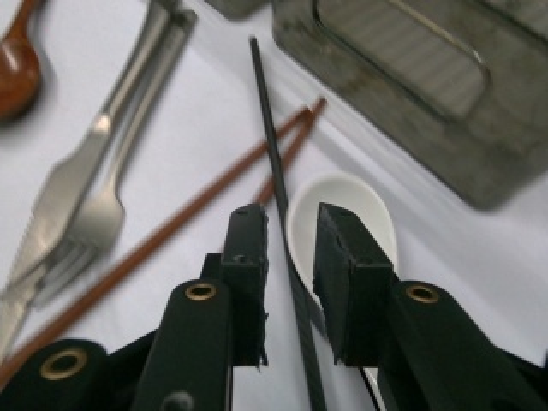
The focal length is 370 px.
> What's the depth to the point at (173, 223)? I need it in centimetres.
16.4 centimetres
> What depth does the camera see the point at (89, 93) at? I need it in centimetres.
20.0 centimetres
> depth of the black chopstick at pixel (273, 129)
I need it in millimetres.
186 millimetres
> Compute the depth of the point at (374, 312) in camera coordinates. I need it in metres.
0.072 metres
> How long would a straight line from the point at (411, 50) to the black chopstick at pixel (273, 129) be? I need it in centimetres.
9.5 centimetres
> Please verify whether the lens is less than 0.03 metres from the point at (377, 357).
No
